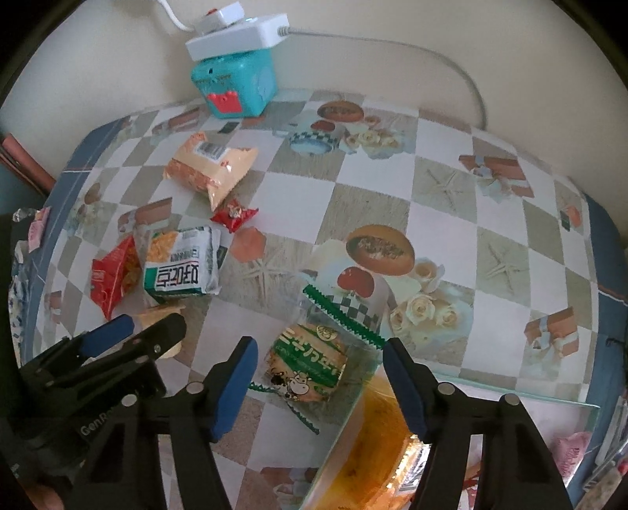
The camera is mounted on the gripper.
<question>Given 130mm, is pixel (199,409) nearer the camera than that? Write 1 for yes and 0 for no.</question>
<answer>1</answer>
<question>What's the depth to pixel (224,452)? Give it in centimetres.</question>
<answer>around 14.0cm</answer>
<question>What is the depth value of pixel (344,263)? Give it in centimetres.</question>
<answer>around 17.6cm</answer>
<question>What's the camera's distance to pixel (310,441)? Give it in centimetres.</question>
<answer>around 14.2cm</answer>
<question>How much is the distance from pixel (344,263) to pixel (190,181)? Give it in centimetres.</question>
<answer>around 15.5cm</answer>
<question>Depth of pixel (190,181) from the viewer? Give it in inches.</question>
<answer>around 7.3in</answer>
